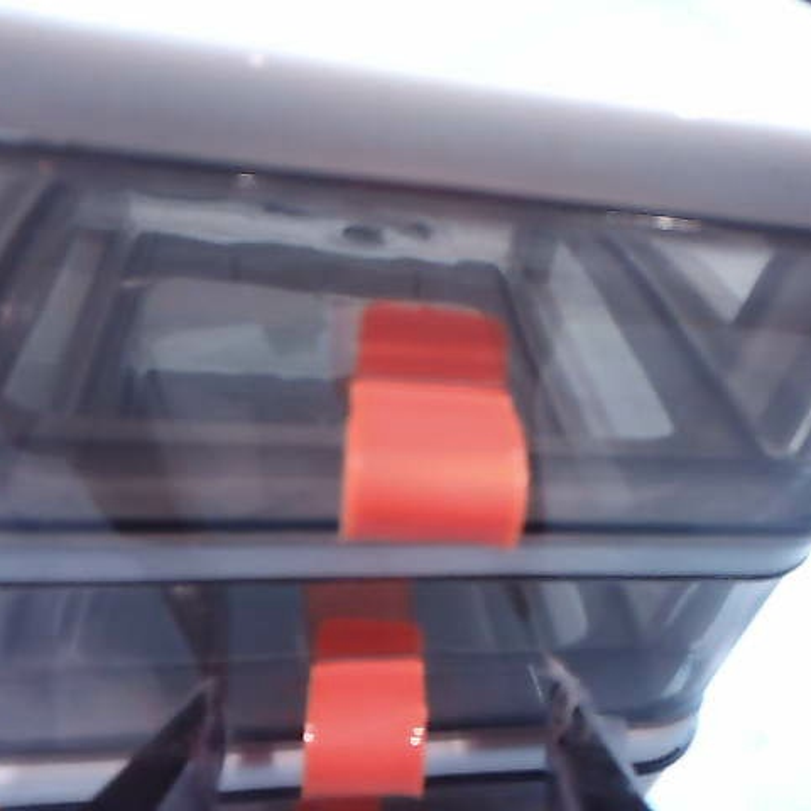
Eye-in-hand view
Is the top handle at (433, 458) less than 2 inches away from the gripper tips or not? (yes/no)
Yes.
